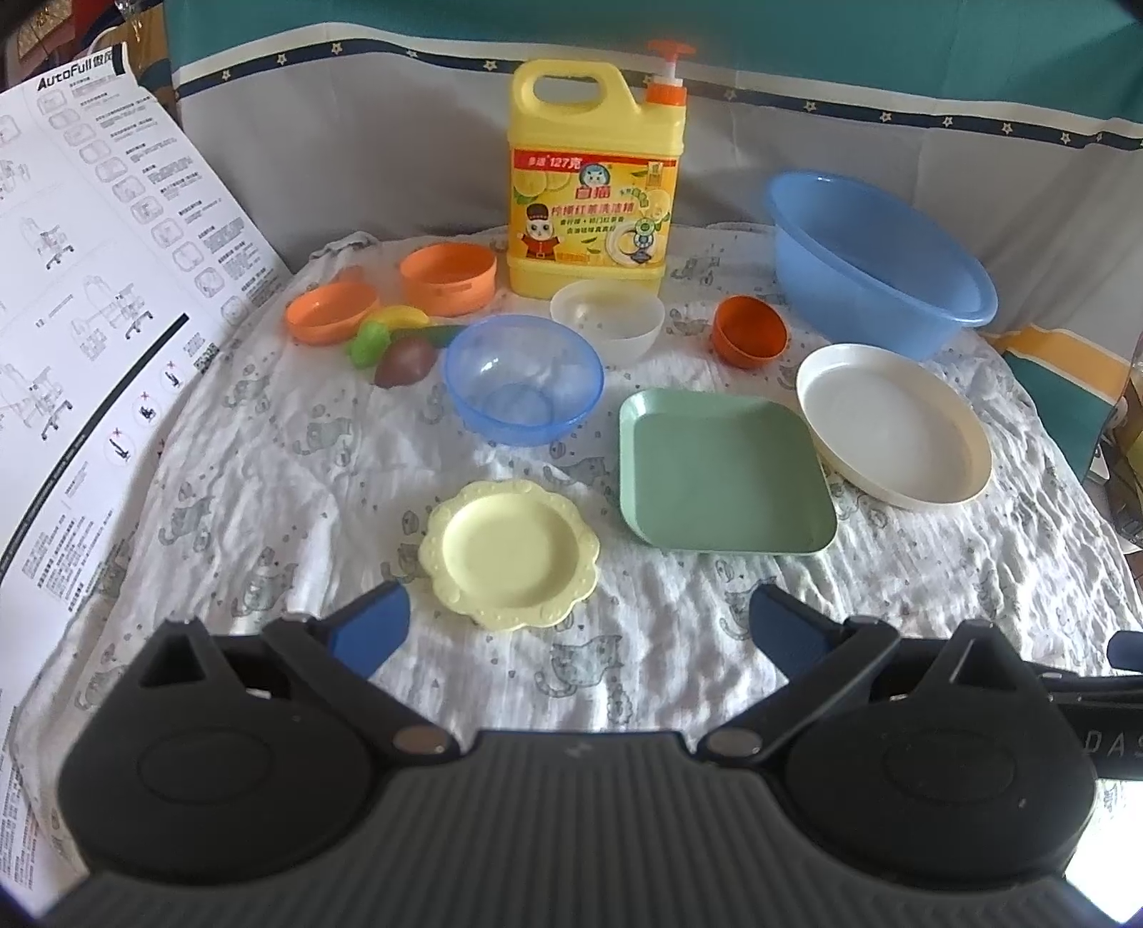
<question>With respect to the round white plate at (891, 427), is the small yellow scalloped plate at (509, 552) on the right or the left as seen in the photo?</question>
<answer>left</answer>
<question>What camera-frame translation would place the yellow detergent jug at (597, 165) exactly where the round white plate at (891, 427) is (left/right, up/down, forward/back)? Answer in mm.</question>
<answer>251 right, then 220 down, then 4 back</answer>
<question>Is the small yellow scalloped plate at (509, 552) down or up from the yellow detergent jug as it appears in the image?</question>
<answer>down</answer>
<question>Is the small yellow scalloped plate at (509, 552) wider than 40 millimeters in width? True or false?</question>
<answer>True.</answer>
